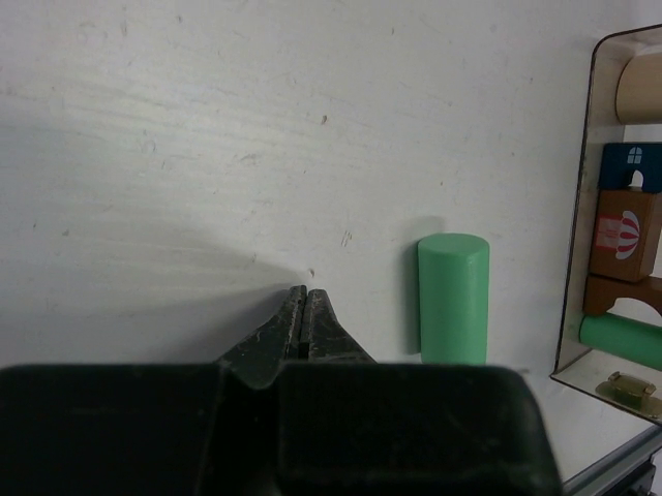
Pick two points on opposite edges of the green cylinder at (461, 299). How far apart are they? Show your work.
Actual size ~ 2.9 cm
Edges: (419, 299), (487, 299)
Size in pixels = 487 - 419 = 68 px
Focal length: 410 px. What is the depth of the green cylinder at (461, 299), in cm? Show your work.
Depth = focal length * actual size / size in pixels = 410 * 2.9 / 68 = 17.5 cm
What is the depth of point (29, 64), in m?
0.095
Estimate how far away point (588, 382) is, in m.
0.289
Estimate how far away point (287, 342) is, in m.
0.093
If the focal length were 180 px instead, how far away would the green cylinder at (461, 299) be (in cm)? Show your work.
Depth = focal length * actual size / size in pixels = 180 * 2.9 / 68 = 7.7 cm
